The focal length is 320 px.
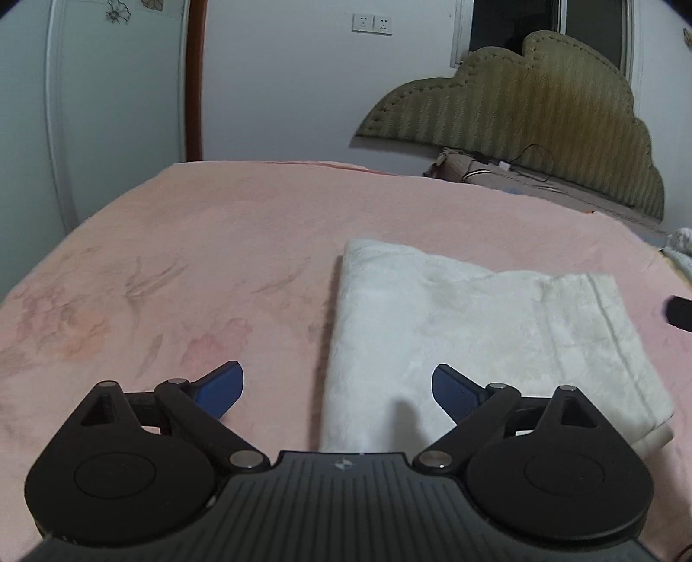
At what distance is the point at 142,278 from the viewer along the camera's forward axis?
270mm

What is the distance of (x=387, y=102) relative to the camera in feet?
3.892

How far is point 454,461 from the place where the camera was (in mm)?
61

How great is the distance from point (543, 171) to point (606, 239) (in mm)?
950

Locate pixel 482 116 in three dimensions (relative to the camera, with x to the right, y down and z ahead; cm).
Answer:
(61.5, -76.4, 117.9)

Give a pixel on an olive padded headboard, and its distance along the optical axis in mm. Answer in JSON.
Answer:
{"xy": [519, 113], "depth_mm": 1144}

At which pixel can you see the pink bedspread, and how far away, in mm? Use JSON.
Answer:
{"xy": [216, 260], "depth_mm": 315}

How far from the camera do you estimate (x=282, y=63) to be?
43.85 inches

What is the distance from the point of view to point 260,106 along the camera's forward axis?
1229mm

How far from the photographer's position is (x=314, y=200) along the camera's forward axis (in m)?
0.475

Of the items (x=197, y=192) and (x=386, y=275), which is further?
(x=197, y=192)

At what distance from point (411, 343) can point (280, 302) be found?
120 mm

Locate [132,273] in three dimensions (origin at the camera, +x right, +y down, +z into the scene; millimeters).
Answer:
(-210, -16, 273)

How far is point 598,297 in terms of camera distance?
247 millimetres

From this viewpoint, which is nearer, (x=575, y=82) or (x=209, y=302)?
(x=209, y=302)

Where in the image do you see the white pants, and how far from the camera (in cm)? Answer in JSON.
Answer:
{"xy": [467, 329], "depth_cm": 23.7}

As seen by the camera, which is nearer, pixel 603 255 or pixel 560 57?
pixel 603 255

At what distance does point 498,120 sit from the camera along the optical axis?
46.41 inches

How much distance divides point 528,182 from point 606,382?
1.176 m

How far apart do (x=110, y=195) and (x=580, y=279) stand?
1.151 metres
